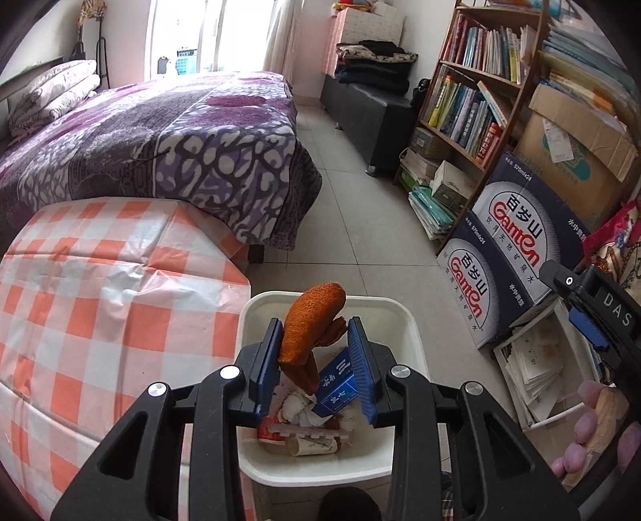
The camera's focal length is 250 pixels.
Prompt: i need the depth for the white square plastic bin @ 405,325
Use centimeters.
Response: roughly 31.2 centimeters

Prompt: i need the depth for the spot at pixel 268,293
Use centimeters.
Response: roughly 29.3 centimeters

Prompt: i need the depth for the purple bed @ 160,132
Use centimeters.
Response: roughly 37.6 centimeters

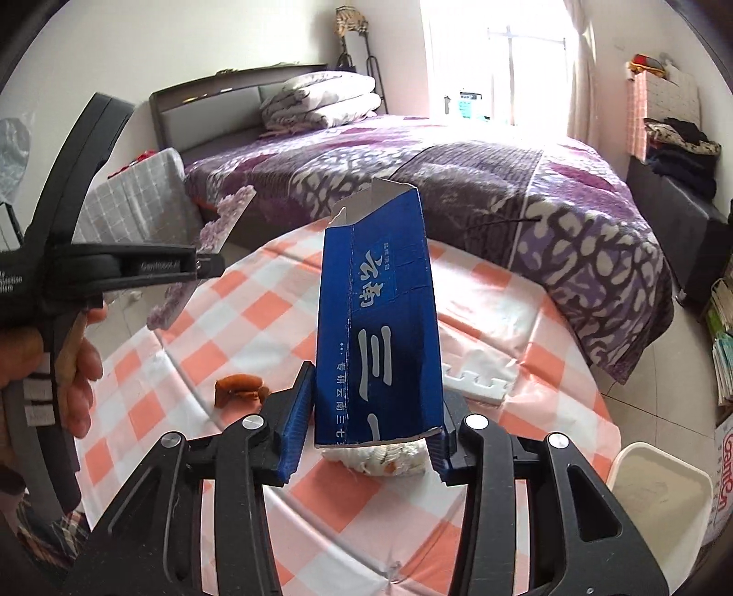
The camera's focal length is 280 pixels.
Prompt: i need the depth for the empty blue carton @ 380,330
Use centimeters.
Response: roughly 10.1 centimeters

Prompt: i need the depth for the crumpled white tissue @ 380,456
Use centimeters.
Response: roughly 18.8 centimeters

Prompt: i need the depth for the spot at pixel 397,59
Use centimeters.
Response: roughly 187.0 centimeters

